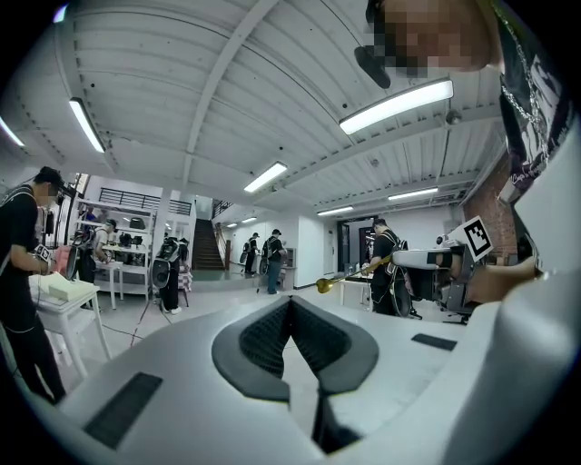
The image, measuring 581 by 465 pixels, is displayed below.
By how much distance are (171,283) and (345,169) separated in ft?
12.802

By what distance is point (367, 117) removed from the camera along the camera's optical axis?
1029 millimetres

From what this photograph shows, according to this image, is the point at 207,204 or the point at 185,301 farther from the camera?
the point at 207,204

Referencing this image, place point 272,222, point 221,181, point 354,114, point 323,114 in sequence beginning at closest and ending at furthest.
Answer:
point 354,114 < point 323,114 < point 221,181 < point 272,222

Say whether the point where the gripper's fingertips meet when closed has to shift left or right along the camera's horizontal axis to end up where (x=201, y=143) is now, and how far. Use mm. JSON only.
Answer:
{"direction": "left", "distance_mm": 1504}

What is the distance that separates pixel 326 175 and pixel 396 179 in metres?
1.752

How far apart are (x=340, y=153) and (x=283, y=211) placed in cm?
312.3

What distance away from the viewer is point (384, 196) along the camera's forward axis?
3.223 metres

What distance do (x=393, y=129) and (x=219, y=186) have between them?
4076 millimetres

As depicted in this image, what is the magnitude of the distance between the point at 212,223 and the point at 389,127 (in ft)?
22.571

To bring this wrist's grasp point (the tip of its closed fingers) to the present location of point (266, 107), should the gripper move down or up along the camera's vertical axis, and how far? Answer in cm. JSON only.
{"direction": "up", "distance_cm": 158.1}

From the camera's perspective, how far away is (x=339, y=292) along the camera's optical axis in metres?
3.795

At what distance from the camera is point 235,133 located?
1.748 m

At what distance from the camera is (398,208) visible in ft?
13.171

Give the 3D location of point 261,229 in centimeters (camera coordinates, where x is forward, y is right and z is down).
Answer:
(565.3, -114.1, -7.3)

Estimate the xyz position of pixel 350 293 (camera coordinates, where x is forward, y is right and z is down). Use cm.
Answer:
(359.5, 180.2, 183.7)

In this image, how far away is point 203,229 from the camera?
568.6cm

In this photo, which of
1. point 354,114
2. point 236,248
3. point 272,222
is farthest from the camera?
point 236,248

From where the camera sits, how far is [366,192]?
3.561m

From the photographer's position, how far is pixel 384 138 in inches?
59.40

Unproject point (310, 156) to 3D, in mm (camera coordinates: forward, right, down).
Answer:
(2300, 397, -1360)

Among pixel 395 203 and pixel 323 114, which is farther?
pixel 395 203

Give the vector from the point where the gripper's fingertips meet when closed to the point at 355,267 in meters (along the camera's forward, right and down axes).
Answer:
(2.370, 1.289, 0.661)

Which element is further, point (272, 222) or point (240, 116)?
point (272, 222)

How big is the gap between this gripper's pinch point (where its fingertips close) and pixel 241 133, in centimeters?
235.0

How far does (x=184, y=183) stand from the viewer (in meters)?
2.795

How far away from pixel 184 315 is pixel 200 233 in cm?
449.1
